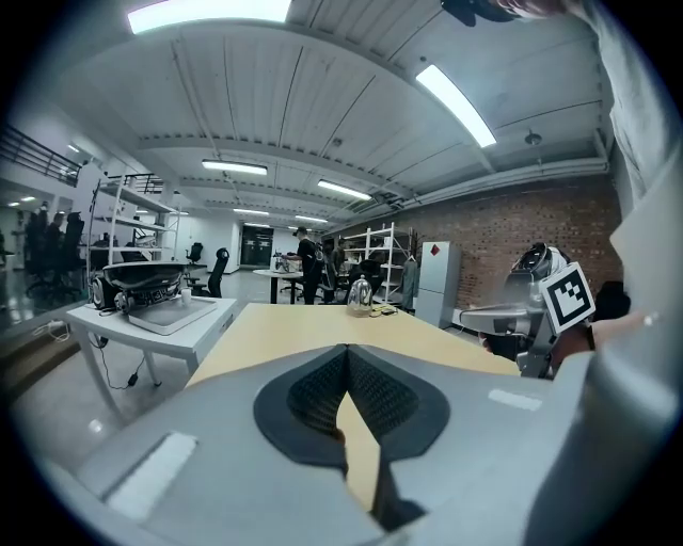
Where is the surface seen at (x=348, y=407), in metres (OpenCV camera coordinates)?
(0.010, 0.303, 0.285)

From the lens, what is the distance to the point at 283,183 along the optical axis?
364.0 cm

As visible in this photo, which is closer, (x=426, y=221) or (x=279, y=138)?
(x=279, y=138)

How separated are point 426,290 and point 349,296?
2.212 m

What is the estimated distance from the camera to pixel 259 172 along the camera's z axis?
93.47 inches

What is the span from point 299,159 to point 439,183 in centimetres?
285.5

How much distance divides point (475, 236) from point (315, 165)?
308.8 centimetres

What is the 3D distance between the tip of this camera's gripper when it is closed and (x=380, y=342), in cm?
57.3

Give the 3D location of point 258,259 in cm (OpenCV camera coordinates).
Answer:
(-293.5, -31.4, 518.8)

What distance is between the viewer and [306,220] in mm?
5558

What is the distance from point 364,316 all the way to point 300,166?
10.161 ft

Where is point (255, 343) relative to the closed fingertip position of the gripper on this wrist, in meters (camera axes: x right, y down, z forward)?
(-0.316, 0.210, 0.383)

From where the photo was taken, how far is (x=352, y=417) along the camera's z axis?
0.852 ft

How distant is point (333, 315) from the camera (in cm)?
89.2

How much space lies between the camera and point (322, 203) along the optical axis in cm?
447.7

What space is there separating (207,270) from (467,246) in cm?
748.6

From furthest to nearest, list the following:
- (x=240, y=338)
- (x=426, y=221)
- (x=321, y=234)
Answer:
(x=321, y=234) > (x=426, y=221) > (x=240, y=338)

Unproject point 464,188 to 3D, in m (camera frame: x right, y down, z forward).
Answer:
(2.118, -1.414, 2.258)

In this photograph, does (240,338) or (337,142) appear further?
(337,142)

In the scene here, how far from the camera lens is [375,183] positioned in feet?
9.974

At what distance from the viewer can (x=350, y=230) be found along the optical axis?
5.454m

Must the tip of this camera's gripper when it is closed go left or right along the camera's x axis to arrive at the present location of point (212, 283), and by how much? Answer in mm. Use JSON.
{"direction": "left", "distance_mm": 1822}

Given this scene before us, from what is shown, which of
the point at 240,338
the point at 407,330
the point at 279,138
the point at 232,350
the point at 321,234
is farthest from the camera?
the point at 321,234

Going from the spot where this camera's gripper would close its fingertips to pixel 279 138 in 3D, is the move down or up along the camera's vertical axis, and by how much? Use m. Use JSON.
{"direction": "up", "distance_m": 2.081}

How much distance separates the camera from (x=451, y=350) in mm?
536

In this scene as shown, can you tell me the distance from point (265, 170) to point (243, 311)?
2.608 m

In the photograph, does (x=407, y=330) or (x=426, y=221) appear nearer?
(x=407, y=330)
